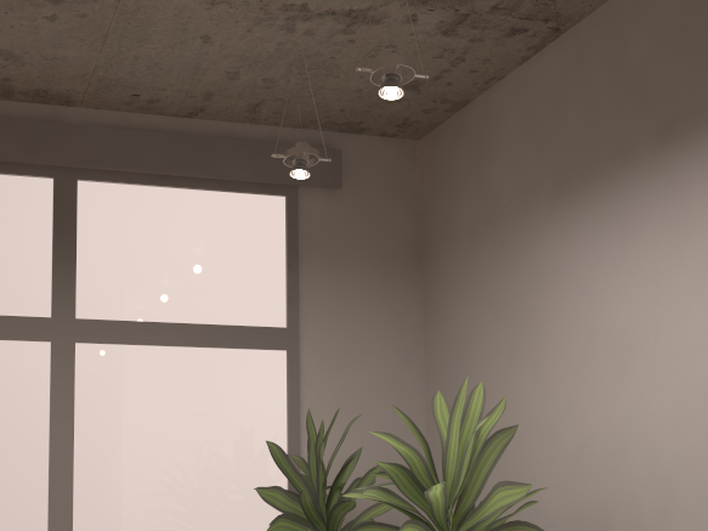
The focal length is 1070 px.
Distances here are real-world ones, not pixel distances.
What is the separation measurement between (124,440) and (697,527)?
2.26 m

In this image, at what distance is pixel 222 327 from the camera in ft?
15.0

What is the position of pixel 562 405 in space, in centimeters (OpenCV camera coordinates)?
(73, 49, 383)

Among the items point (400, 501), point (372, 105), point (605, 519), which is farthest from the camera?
point (372, 105)

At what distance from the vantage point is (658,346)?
3378 mm

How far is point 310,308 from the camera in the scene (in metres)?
4.74

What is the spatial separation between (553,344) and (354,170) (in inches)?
56.9

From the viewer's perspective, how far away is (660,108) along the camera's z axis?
11.4 ft

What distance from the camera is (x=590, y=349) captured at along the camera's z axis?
3.71 metres

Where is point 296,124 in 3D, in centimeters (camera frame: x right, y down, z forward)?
(-26, -62, 484)

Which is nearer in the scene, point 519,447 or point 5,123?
point 519,447

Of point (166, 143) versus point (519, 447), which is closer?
point (519, 447)

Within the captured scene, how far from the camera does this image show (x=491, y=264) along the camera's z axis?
173 inches

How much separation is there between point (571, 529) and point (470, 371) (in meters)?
0.94

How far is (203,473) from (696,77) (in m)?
2.40

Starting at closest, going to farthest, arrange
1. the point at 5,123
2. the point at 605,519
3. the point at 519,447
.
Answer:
the point at 605,519
the point at 519,447
the point at 5,123

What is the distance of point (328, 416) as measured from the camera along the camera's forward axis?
4.67m

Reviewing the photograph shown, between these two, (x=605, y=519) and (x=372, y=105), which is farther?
(x=372, y=105)

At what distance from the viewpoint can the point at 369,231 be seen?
4.93m

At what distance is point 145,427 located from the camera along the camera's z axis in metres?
4.35

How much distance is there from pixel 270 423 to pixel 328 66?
1.49 metres

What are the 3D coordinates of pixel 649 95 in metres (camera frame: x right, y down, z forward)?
(0.91, -0.52, 3.54)

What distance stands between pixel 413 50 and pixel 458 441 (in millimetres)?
1666
